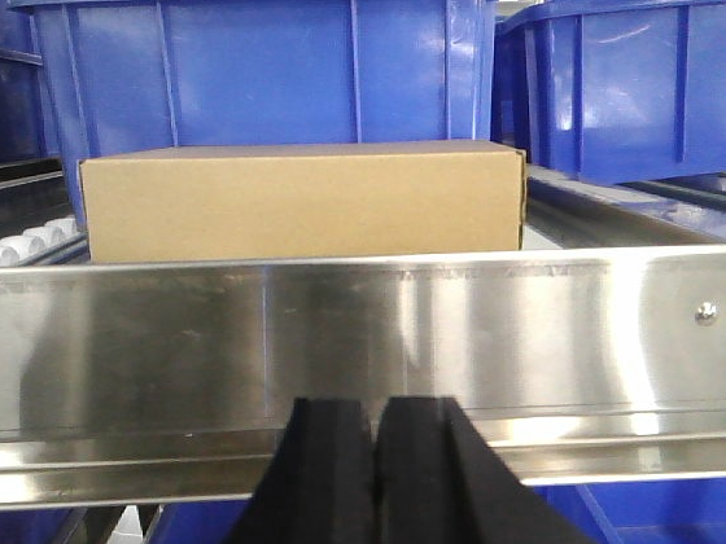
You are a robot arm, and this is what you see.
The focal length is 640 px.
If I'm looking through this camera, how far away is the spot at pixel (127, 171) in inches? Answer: 13.1 inches.
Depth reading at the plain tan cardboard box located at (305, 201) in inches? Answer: 13.1 inches.
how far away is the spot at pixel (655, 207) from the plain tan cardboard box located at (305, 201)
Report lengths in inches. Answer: 7.3 inches.
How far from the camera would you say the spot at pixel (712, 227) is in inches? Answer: 11.1 inches.
